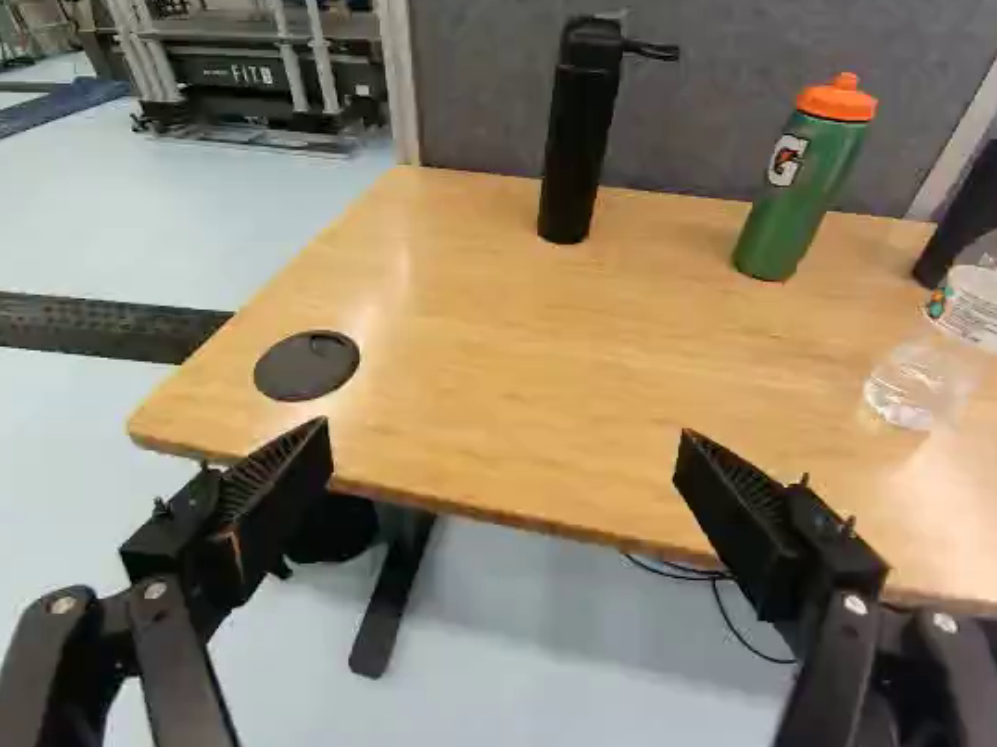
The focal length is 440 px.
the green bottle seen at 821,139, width 74 mm or so.
